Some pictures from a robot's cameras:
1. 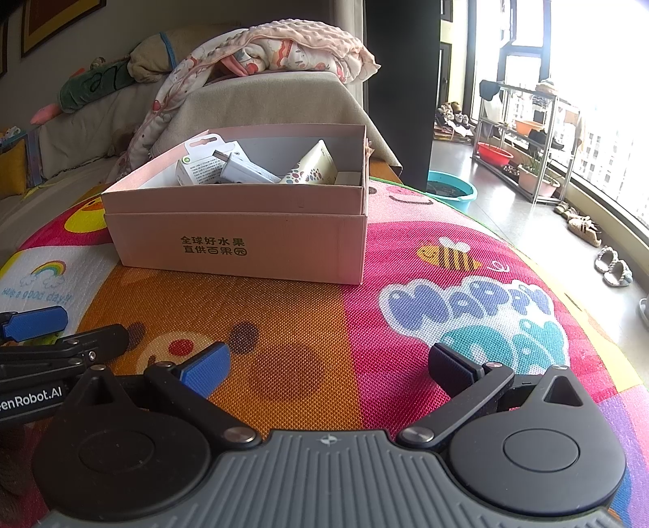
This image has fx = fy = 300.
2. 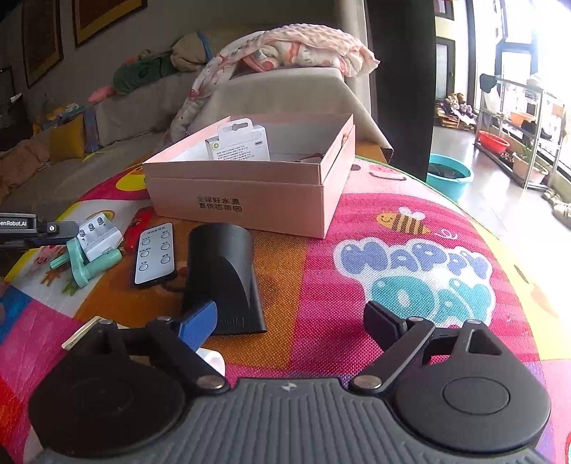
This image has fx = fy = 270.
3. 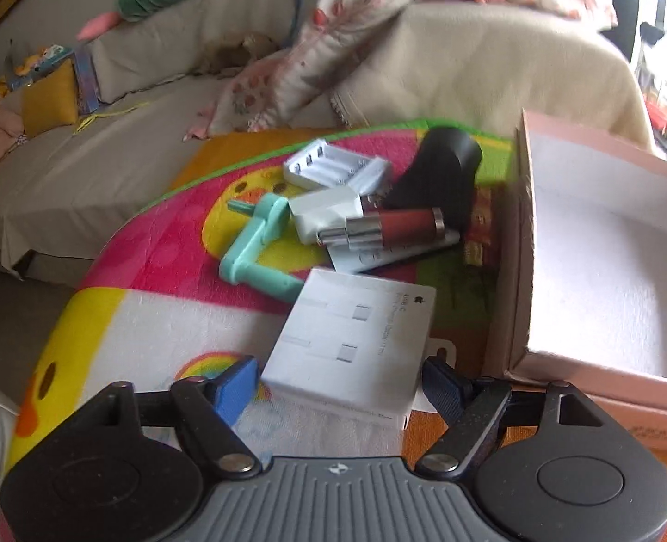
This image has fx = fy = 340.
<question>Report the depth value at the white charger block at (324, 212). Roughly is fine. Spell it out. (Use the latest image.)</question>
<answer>Twenty-one centimetres</answer>
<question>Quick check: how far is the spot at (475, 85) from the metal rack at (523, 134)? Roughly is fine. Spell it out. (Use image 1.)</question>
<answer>One hundred fifty-five centimetres</answer>
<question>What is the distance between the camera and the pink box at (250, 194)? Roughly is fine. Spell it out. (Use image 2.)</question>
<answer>Twenty-two centimetres</answer>
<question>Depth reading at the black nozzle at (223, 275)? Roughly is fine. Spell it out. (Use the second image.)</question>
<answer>Sixteen centimetres</answer>
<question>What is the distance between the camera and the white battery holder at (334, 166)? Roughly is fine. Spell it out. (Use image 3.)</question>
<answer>Twenty-seven centimetres</answer>
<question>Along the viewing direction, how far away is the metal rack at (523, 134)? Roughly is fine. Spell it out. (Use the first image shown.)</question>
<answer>One hundred sixty-six centimetres</answer>
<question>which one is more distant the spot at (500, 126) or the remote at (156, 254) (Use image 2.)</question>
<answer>The spot at (500, 126)</answer>
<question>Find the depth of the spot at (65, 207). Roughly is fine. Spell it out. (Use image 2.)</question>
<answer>Seventy-one centimetres</answer>
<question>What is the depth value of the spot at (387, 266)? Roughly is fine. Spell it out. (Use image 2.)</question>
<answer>Nineteen centimetres</answer>
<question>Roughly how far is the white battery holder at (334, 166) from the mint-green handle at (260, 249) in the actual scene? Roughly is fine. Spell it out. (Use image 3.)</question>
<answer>Ten centimetres</answer>
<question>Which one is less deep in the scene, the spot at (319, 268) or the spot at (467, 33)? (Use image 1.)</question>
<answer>The spot at (319, 268)</answer>
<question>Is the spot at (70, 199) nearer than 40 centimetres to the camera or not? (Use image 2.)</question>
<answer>No</answer>
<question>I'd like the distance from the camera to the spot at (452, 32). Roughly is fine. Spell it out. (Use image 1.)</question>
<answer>Two hundred forty-one centimetres</answer>
